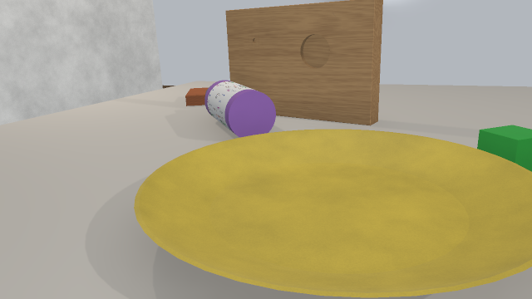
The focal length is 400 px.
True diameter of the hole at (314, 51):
1.6 in
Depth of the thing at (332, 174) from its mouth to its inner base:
0.7 in
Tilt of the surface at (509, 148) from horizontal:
90 degrees
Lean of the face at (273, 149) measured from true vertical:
66 degrees
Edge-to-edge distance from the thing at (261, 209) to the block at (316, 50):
4.6 in
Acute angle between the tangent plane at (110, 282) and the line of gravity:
90 degrees
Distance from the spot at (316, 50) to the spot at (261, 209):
11.9 in
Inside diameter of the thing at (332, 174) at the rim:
9.4 in
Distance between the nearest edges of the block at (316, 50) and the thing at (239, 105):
0.5 in
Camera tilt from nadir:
73 degrees
